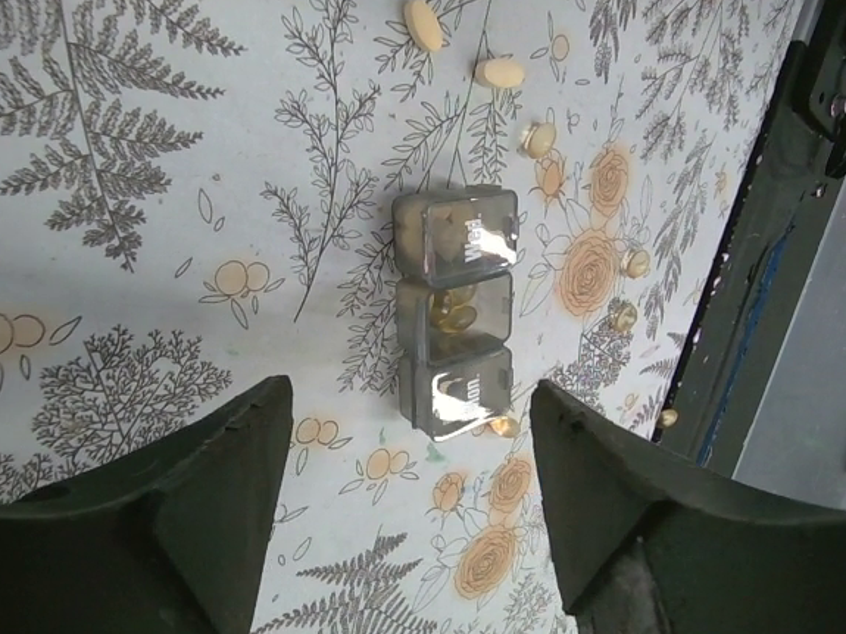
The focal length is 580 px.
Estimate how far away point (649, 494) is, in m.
0.076
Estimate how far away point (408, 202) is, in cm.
18.5
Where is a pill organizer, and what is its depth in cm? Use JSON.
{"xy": [453, 233], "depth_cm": 18.3}
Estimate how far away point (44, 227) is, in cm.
13.8
